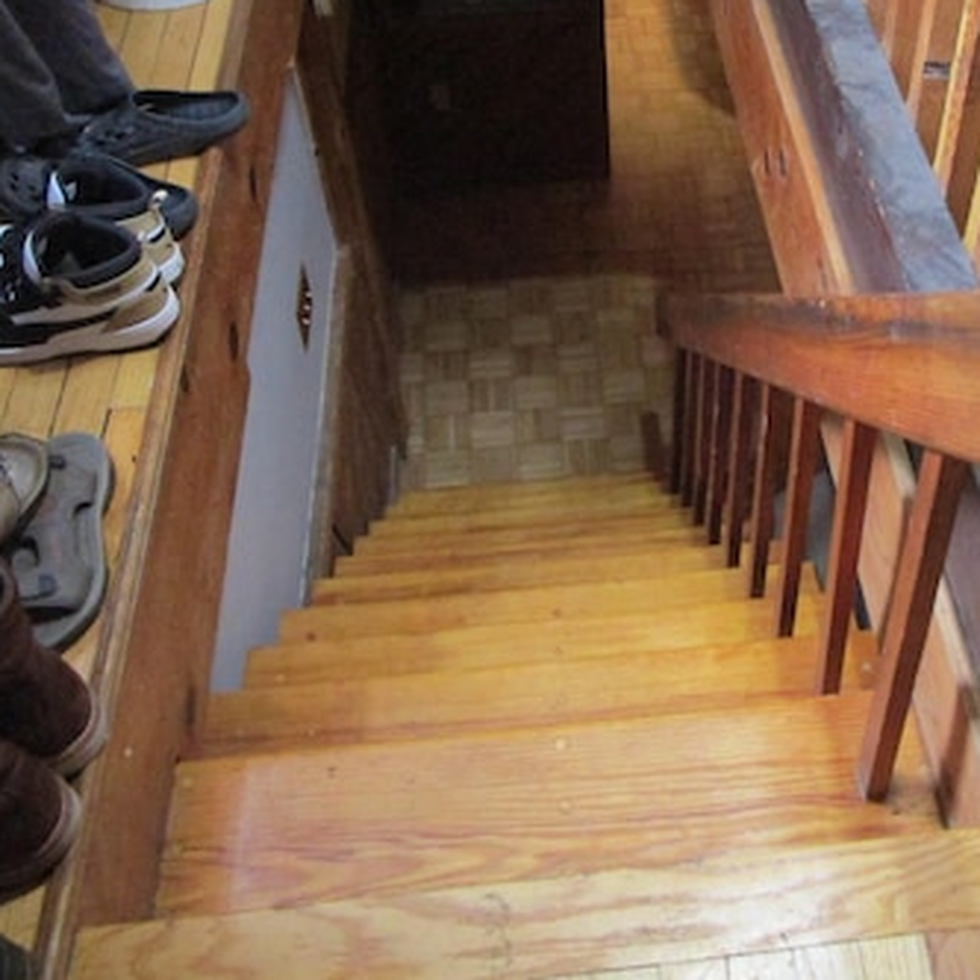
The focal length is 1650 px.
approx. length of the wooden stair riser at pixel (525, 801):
0.83 meters
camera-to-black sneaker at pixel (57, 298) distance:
1.92 meters
